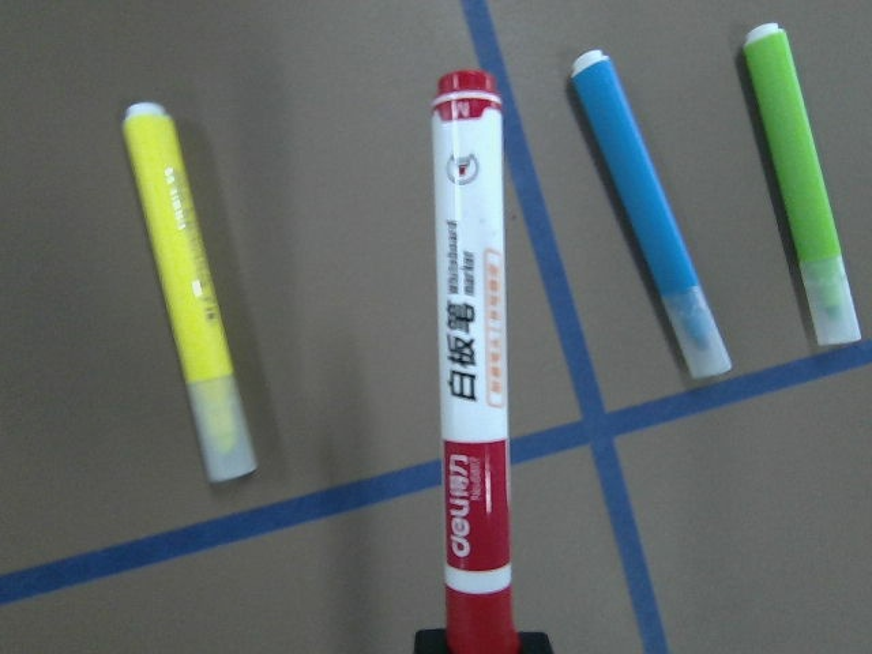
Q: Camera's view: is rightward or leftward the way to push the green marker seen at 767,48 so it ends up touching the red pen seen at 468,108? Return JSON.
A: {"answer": "leftward"}
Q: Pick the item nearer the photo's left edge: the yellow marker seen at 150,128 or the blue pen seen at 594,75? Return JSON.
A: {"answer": "the yellow marker"}
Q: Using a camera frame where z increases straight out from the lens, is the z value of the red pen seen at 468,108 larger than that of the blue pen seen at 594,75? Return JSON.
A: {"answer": "no"}
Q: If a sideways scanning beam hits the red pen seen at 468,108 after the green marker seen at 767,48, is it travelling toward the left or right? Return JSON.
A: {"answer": "left"}
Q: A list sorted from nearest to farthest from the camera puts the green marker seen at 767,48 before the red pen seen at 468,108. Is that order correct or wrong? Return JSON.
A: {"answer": "wrong"}
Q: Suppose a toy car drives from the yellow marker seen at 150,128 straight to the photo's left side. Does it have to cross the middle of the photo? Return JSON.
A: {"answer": "no"}
